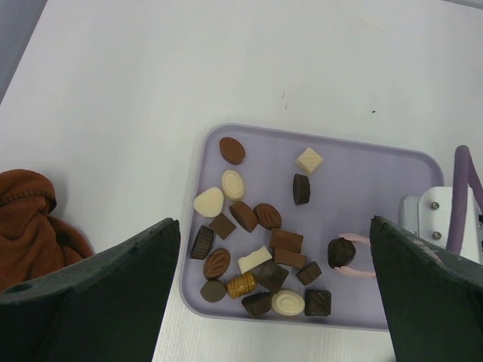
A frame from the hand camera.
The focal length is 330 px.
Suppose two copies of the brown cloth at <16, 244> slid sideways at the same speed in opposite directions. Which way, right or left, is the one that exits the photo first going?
left
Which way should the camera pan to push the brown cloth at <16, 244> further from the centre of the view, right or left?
right
